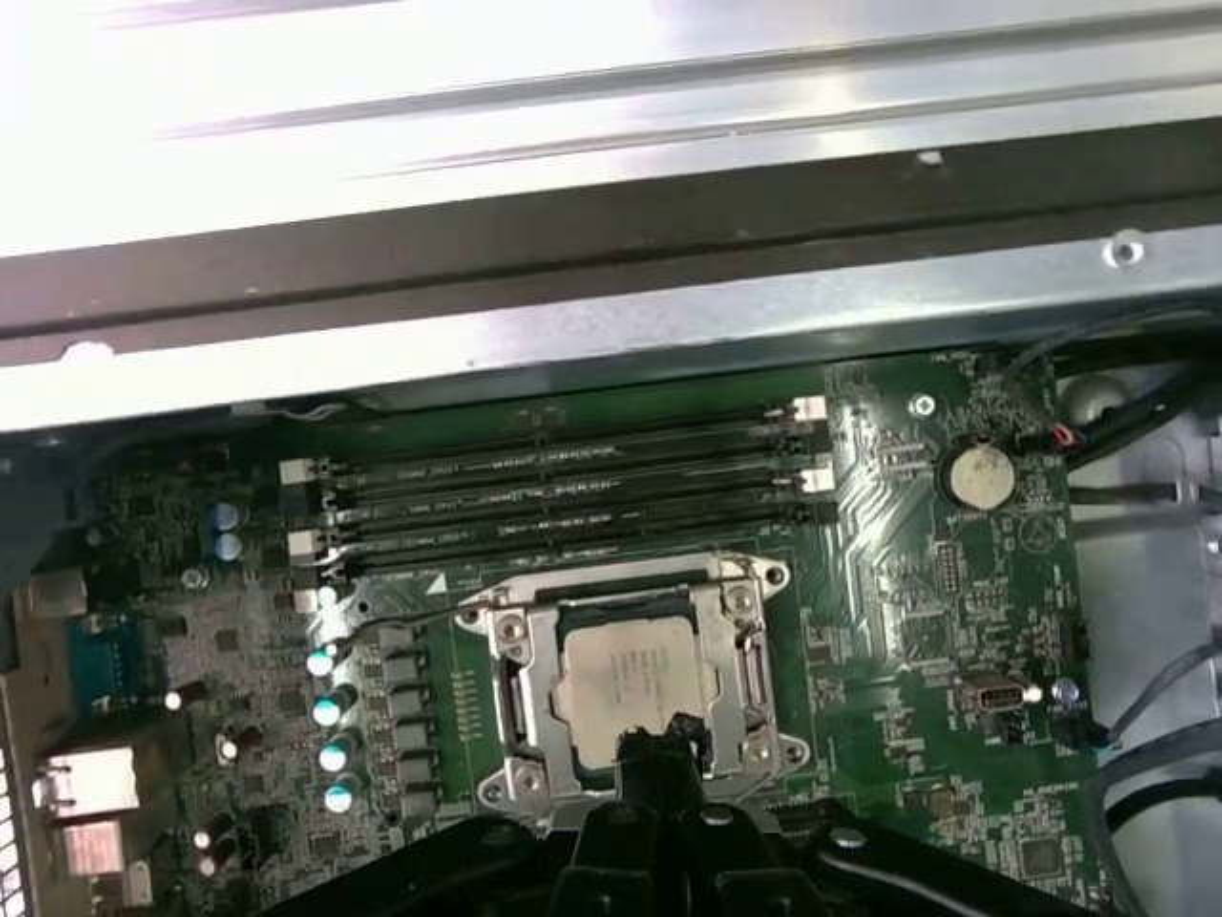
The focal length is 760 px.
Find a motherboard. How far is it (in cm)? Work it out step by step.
Location: (396, 625)
Edges: (72, 681), (1081, 624)
Size in the image = √((1081 - 72)² + (681 - 624)²) = 1011 px
Actual size ≈ 30.8 cm
Distance = focal length · actual size / size in the image = 760 · 30.8 / 1011 = 23.2 cm
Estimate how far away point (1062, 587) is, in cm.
24.0
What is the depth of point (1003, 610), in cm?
23.9
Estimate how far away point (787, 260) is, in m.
0.082
